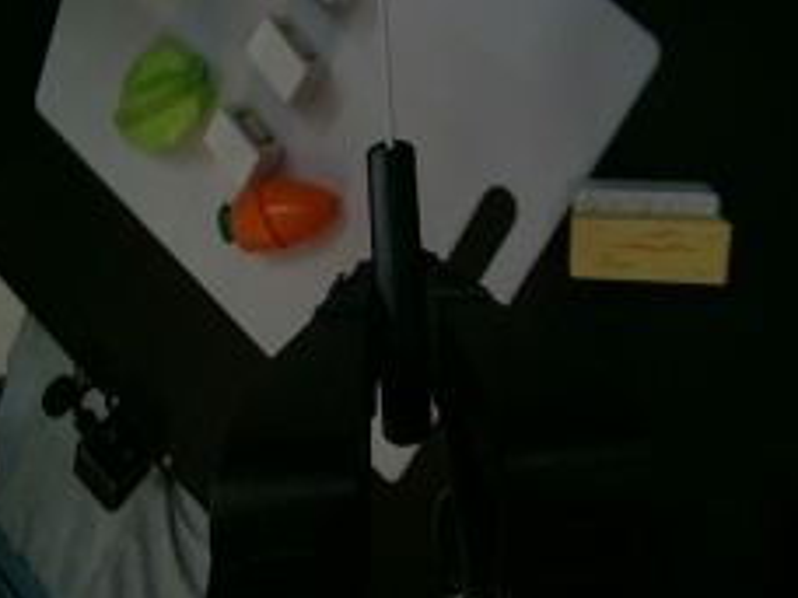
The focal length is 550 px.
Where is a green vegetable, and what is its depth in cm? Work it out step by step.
Pixel: (166, 92)
Edge pixels: (126, 75), (199, 123)
Apparent size = √((199 - 126)² + (123 - 75)²) = 87 px
True size ≈ 5.5 cm
Distance = focal length × true size / apparent size = 550 × 5.5 / 87 = 34.8 cm
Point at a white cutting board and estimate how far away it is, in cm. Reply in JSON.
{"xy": [516, 71], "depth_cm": 31.6}
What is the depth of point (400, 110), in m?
0.340
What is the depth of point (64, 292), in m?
0.464
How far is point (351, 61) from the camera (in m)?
0.345
